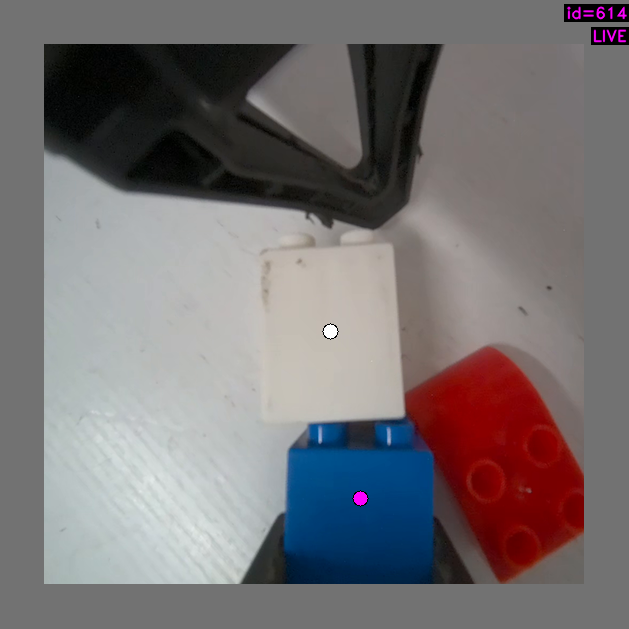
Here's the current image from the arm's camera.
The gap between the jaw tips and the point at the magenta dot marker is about 21 mm.
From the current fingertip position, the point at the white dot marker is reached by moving 6 mm to the left, 47 mm up and 17 mm forward.
